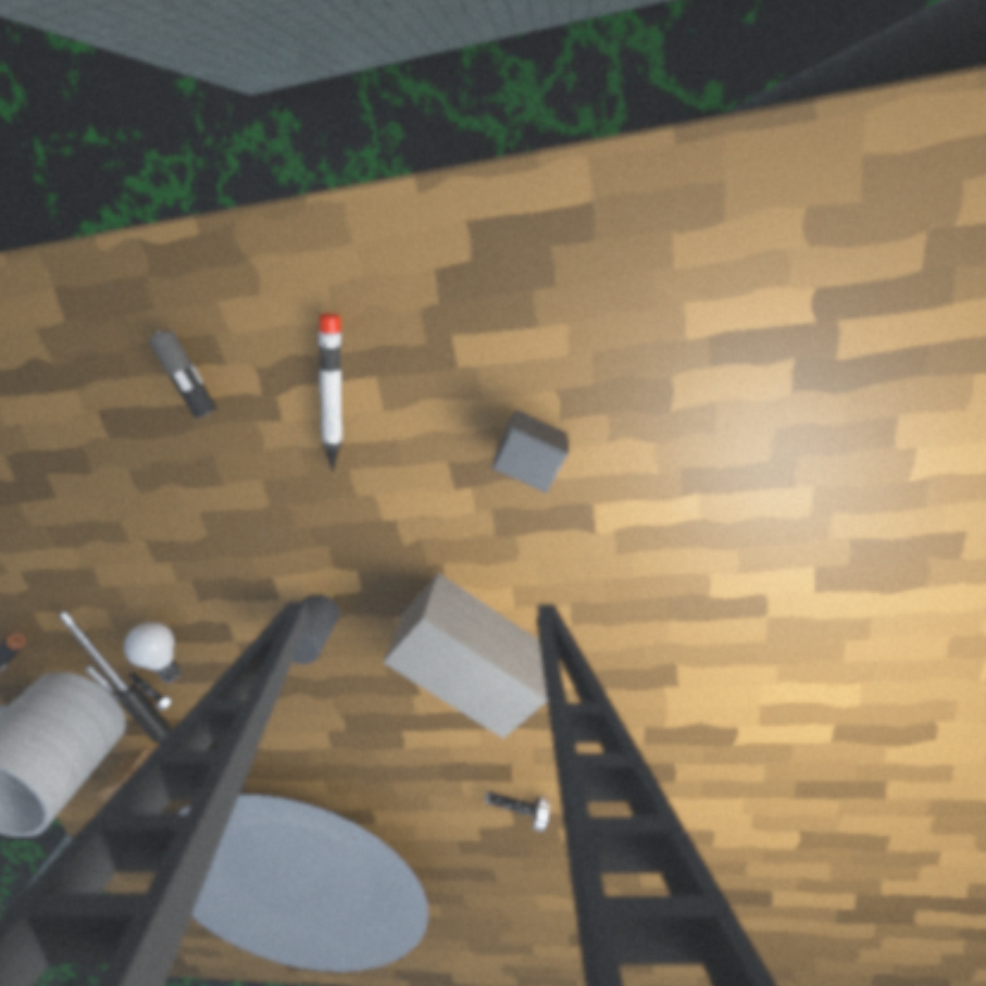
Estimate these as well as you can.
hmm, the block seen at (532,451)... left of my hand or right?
right

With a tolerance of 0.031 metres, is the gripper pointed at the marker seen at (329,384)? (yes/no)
No

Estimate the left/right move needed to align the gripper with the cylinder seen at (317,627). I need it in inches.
Approximately 3.7 inches to the left.

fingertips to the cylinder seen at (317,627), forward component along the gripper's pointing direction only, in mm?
Something like 219 millimetres.

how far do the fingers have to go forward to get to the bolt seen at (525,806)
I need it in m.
0.222 metres or so.

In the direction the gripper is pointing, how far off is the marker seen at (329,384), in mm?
229 millimetres or so.

